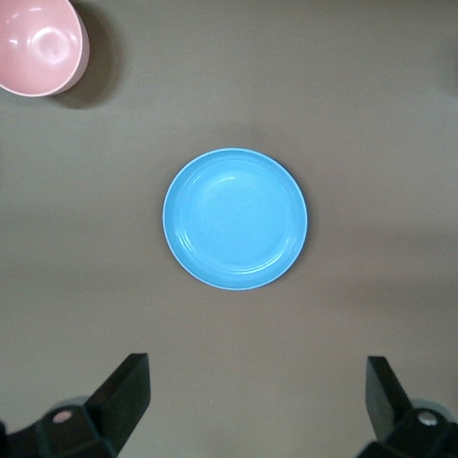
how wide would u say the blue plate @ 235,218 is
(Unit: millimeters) ~201 mm
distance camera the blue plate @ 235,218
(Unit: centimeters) ~52.5 cm
